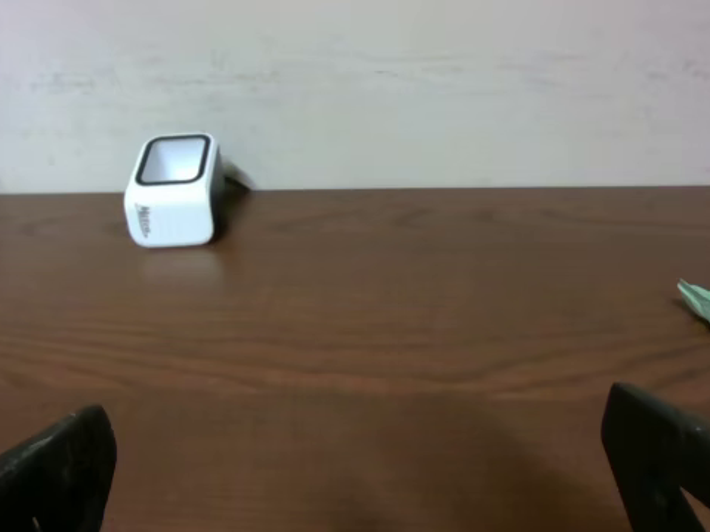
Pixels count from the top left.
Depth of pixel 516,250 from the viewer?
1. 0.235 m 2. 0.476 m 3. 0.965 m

2

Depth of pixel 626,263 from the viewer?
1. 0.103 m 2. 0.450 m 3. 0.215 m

2

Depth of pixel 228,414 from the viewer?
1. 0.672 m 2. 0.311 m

2

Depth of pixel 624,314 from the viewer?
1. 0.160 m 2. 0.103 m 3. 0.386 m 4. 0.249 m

3

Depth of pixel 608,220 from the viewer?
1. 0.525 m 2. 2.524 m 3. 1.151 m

1

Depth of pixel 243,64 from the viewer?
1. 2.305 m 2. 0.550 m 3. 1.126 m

2

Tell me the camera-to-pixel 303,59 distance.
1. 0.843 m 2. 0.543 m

2

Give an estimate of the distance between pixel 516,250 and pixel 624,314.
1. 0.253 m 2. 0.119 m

2

